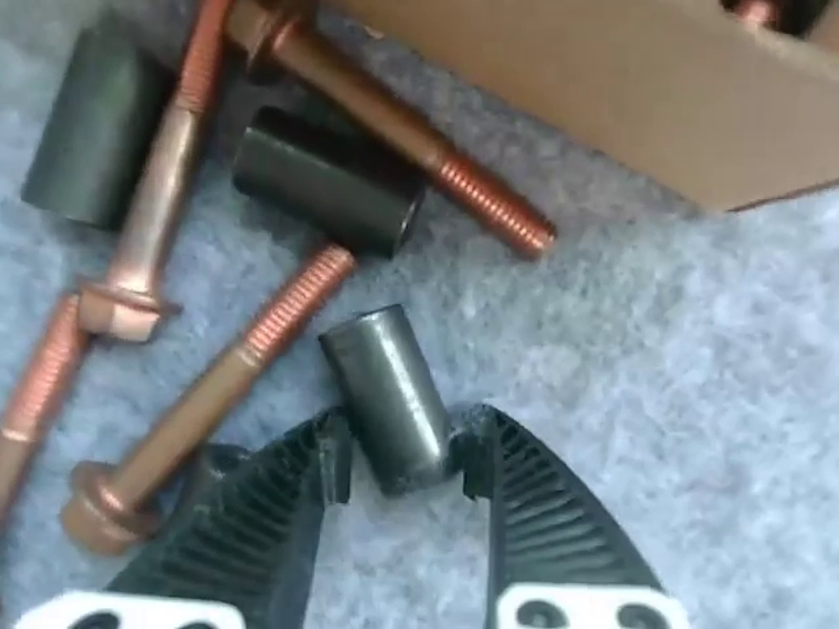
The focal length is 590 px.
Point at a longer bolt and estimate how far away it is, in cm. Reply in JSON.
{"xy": [395, 131], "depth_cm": 10.8}
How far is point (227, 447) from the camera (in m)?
0.115
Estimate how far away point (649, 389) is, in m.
0.112
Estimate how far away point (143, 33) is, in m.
0.130
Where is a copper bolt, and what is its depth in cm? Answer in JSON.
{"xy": [198, 408], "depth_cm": 11.3}
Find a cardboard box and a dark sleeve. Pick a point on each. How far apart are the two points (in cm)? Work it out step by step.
Cardboard box: at (616, 92), depth ≈ 8.6 cm
Dark sleeve: at (387, 385), depth ≈ 10.8 cm
Offset across the image ≈ 5.7 cm
Depth offset = 10.8 − 8.6 = 2.2 cm
Total distance = √(offset across the image² + depth offset²) = √(5.7² + 2.2²) = 6.1 cm
